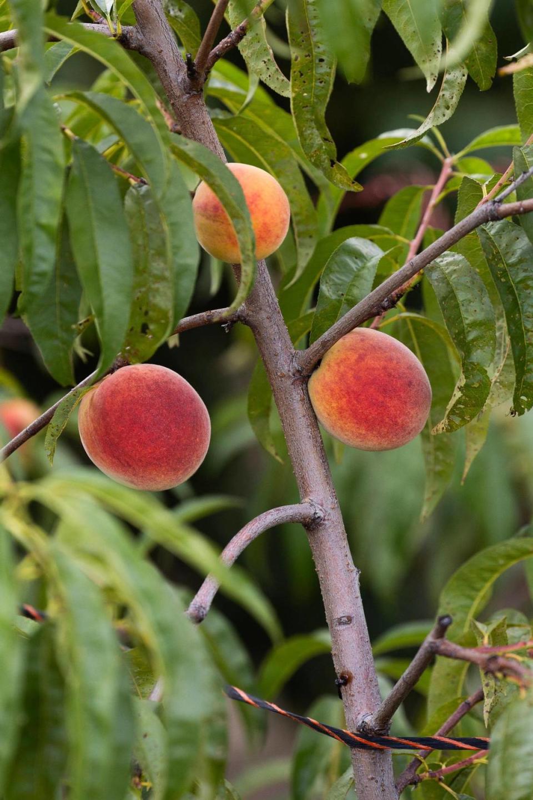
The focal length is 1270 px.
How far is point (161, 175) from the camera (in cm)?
55.9
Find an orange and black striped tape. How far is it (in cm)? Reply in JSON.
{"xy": [367, 739], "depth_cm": 67.2}
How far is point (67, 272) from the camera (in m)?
0.639
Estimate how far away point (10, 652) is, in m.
0.473
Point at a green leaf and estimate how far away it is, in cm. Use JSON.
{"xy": [101, 246], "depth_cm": 57.0}
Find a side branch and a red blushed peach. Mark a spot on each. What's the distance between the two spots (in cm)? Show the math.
Side branch: pixel (245, 540), depth: about 63.8 cm
Red blushed peach: pixel (145, 426), depth: about 73.0 cm
Gap in the image plane: about 8.1 cm
Depth gap = 73.0 - 63.8 = 9.2 cm
Distance = sqrt(gap in the image plane^2 + depth gap^2) = sqrt(8.1^2 + 9.2^2) = 12.3 cm
